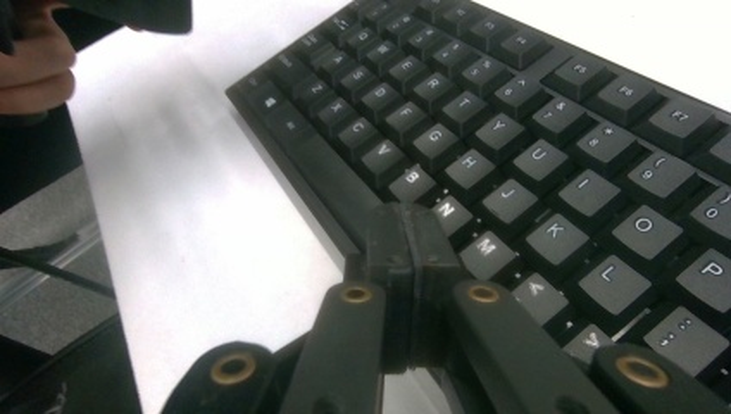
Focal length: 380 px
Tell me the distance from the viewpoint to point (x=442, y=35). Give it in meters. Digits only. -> 0.18
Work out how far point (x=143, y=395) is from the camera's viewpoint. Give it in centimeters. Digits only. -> 14
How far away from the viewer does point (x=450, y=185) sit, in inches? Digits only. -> 5
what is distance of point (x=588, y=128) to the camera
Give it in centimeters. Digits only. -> 13
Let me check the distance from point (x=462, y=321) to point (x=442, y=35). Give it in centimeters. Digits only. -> 15
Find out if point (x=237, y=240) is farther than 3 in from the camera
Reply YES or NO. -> YES
